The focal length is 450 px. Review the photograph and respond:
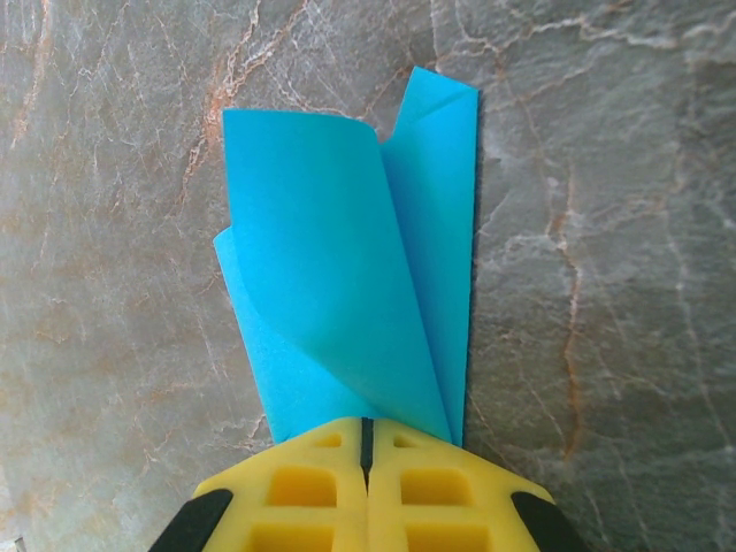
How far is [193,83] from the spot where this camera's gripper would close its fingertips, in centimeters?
9.6

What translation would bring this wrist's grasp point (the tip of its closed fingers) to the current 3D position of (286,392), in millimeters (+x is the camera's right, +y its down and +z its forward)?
(-21, -7, 13)

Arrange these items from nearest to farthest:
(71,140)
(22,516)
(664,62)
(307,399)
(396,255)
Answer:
(664,62), (396,255), (307,399), (71,140), (22,516)

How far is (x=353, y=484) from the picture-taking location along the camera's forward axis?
0.066m

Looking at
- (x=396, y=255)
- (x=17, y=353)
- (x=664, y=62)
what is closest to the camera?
(x=664, y=62)

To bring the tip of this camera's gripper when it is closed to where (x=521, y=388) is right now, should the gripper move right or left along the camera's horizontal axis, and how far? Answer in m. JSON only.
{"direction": "right", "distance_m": 0.023}

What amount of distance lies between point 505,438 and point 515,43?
0.061 m

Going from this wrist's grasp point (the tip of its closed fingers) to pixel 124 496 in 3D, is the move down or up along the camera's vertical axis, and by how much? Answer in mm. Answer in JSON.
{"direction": "down", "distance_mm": 76}

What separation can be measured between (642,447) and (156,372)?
0.506ft

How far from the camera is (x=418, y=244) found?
76mm

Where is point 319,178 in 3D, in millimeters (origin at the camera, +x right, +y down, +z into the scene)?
(-8, -13, 64)

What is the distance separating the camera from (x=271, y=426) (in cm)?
11.5

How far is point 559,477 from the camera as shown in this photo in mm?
70

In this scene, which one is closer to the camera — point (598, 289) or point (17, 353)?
point (598, 289)

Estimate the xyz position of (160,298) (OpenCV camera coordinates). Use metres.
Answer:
(-0.070, 0.009, 0.148)

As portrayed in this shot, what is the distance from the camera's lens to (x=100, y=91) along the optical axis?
0.146m

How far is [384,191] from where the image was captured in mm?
72

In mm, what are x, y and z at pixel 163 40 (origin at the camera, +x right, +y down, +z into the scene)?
(-54, -60, 116)

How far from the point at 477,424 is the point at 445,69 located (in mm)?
59

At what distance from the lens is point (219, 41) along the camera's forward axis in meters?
0.102

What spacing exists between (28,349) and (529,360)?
34.0cm

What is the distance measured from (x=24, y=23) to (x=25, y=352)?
0.220 meters

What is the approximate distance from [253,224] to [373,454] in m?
0.042

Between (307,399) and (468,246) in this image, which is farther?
(307,399)

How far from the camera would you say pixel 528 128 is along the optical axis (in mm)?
62

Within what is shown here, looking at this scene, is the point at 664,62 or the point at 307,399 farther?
the point at 307,399

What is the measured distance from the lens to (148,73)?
124 millimetres
